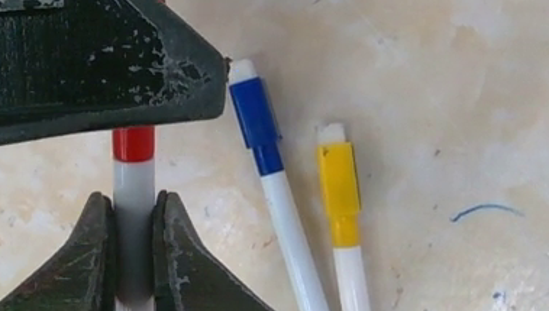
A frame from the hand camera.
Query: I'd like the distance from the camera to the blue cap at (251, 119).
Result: 0.217 m
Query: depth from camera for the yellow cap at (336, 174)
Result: 0.214 m
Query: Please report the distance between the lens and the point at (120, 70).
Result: 0.110 m
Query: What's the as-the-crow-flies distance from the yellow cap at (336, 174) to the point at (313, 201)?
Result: 0.019 m
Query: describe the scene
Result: Three white-bodied markers are on a beige, mottled surface, with red, blue and yellow on their caps. Dark, scuffed gripper parts are at the left, with the red one between the two lower jaws. There's also a short curved blue mark on the surface at the right.
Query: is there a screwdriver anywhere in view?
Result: No, there's no screwdriver in view.
